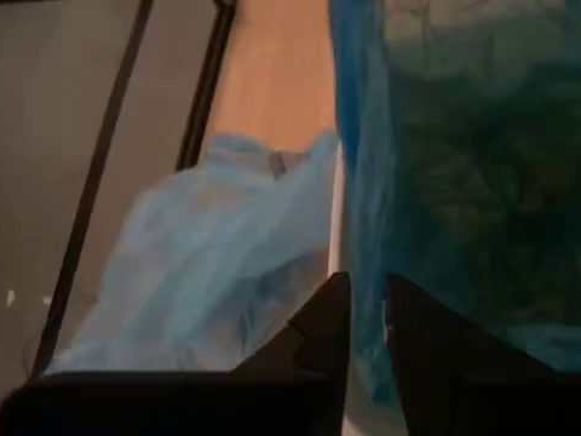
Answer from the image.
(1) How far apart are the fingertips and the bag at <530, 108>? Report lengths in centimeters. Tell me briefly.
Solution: roughly 14.0 centimeters
